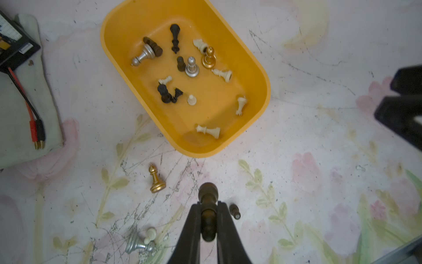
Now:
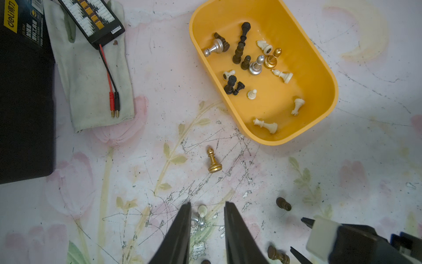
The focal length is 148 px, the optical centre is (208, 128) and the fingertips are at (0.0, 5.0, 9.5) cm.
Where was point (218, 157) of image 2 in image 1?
[163, 173]
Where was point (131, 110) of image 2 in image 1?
[58, 138]
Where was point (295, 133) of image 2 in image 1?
[232, 136]
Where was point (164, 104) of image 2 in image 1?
[97, 125]
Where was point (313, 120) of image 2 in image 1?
[250, 119]
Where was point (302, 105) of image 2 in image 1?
[245, 103]
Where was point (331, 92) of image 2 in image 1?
[264, 87]
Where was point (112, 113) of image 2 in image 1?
[35, 144]
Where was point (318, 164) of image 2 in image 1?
[269, 162]
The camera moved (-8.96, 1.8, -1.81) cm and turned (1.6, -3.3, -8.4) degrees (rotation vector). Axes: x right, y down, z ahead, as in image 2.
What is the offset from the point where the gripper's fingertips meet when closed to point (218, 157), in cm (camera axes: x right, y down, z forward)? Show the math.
Same point in image 1: (163, 173)
Lens distortion: small
Corrected for the turn = (163, 173) rotated by (-1.6, 3.3, 8.4) degrees = (166, 170)
Disparity in x = 166 - 218 = -52 px
Pixels from centre = 166 - 208 = -42 px
Depth = (focal length × move right - pixels from centre × move ahead) / disparity = (148 × (-8.96) - (-42) × (-1.81)) / (-52) = (-1326.08 - 76.02) / (-52) = -1402.1 / (-52) = 27.0 cm
Right of the camera ≈ 2.0 cm
Down from the camera ≈ 4.9 cm
Offset = (right, down, depth) - fingertips = (2.0, 4.9, 27.0) - (0.0, 5.0, 9.5) = (2.0, -0.1, 17.5) cm
Between the fingers? no
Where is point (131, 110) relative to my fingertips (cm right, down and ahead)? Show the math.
Same point in image 1: (58, 138)
Lens distortion: small
Corrected for the turn = (58, 138) rotated by (-1.6, 3.3, 8.4) degrees = (74, 121)
Disparity in x = 74 - 131 = -57 px
Pixels from centre = 74 - 208 = -134 px
Depth = (focal length × move right - pixels from centre × move ahead) / disparity = (148 × (-8.96) - (-134) × (-1.81)) / (-57) = (-1326.08 - 242.54) / (-57) = -1568.62 / (-57) = 27.5 cm
Right of the camera ≈ -14.1 cm
Down from the camera ≈ -3.1 cm
Offset = (right, down, depth) - fingertips = (-14.1, -3.1, 27.5) - (0.0, 5.0, 9.5) = (-14.1, -8.1, 18.0) cm
Between the fingers? no
